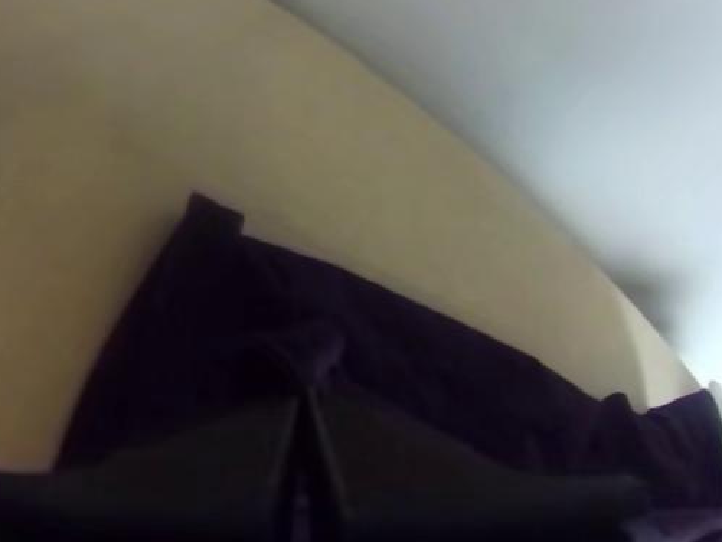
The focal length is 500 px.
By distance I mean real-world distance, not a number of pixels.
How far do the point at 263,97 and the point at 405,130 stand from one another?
106 millimetres

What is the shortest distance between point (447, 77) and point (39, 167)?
0.383 metres

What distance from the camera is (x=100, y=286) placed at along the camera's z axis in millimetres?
173

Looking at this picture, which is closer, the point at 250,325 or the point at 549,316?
the point at 250,325

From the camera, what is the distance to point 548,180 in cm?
54.1

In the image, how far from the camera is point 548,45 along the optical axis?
396mm

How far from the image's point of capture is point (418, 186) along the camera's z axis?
0.310m

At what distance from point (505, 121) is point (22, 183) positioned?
17.52 inches

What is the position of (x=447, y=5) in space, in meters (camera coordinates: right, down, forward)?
(0.081, -0.229, 0.384)

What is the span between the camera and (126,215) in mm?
188

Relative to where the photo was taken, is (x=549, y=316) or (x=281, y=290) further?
(x=549, y=316)

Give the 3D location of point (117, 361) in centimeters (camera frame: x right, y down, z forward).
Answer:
(-8.8, 3.3, 16.3)

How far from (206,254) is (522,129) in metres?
0.401

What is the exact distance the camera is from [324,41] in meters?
0.303

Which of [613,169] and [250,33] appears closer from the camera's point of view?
[250,33]

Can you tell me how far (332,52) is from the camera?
0.992 feet

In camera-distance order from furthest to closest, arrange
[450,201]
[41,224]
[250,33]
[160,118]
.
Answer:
1. [450,201]
2. [250,33]
3. [160,118]
4. [41,224]

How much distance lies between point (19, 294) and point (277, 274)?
10.4cm

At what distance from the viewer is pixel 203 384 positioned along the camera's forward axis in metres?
0.170

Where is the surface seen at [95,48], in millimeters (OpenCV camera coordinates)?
(-126, -110, 199)

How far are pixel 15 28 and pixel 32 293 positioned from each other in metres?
0.134

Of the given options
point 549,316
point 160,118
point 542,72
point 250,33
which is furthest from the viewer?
point 542,72

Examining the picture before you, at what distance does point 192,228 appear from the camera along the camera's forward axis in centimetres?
19.3
